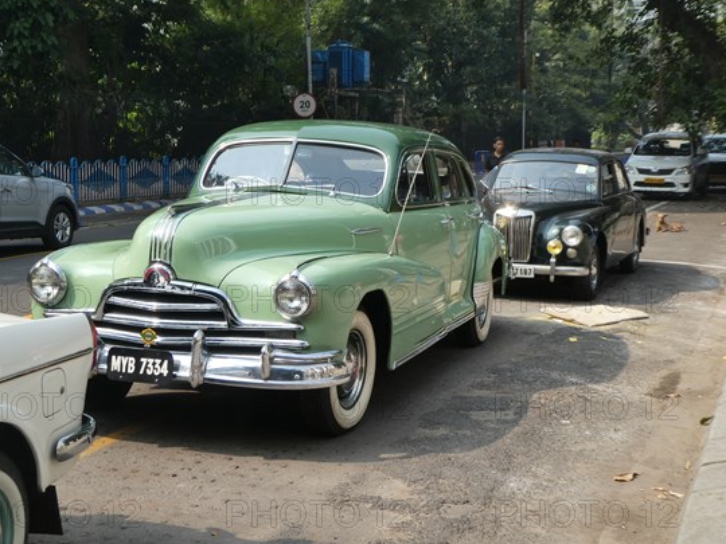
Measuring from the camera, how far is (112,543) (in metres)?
4.36

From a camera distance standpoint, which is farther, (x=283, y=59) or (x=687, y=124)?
(x=283, y=59)

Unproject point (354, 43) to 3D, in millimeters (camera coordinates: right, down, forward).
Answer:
(-371, -9707, 41213)

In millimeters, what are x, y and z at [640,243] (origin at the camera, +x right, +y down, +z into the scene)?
(4112, -418, 14426)

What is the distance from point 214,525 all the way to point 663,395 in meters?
4.24

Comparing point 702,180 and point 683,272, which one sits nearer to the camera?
point 683,272

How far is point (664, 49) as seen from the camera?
3048 centimetres

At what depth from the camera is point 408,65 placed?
46.2m

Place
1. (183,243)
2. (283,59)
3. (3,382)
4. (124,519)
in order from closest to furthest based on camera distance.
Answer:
1. (3,382)
2. (124,519)
3. (183,243)
4. (283,59)

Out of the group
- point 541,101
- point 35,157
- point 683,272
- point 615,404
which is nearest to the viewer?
point 615,404

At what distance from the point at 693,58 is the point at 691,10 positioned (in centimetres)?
148

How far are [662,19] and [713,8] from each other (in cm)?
149

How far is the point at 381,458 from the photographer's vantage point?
5.67 meters

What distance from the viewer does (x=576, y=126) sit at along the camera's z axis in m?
64.5

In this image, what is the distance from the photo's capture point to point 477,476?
216 inches

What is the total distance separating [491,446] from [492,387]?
147 cm

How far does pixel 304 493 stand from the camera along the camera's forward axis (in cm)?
507

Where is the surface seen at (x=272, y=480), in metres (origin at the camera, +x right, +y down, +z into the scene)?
(-0.49, 1.12, 5.24)

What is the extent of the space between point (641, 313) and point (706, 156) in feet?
69.9

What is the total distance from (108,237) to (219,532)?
14.0 m

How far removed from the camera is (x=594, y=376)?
314 inches

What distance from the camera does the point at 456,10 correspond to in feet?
166

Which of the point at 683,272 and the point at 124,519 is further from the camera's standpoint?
the point at 683,272
